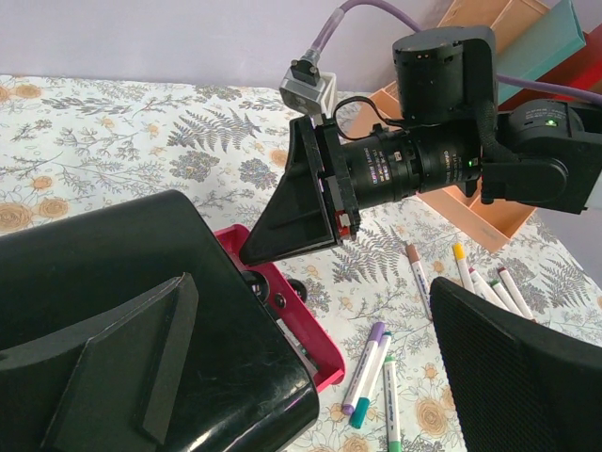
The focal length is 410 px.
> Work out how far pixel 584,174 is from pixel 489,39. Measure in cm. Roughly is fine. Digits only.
11
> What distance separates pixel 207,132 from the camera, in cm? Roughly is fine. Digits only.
62
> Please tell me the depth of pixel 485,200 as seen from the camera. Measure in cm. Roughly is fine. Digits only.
30
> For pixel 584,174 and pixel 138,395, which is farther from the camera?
pixel 584,174
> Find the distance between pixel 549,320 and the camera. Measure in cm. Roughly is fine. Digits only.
62
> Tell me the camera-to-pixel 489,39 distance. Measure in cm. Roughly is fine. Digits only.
26
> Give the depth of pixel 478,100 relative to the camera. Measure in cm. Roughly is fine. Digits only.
28
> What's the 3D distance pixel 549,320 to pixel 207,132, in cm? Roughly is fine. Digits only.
61
